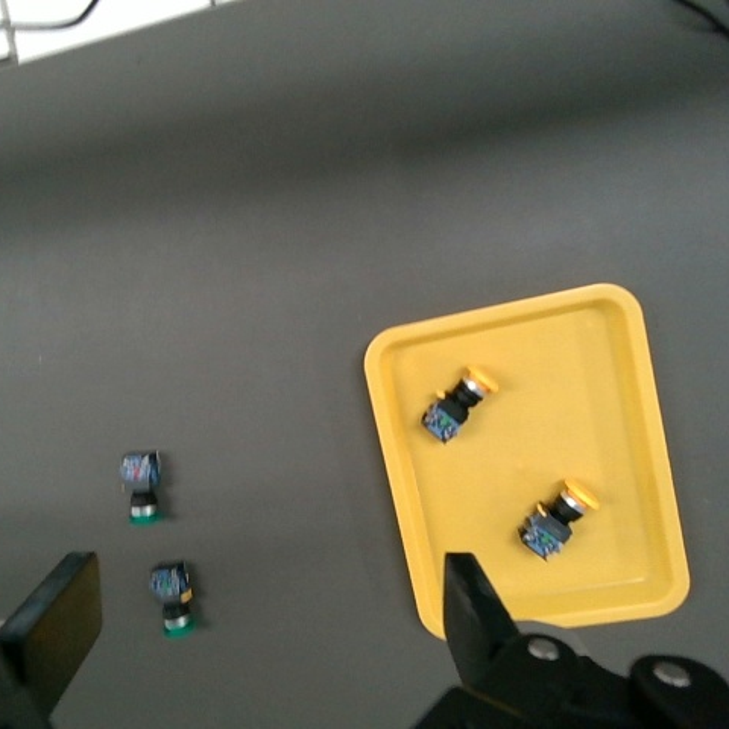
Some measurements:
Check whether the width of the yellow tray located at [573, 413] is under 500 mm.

Yes.

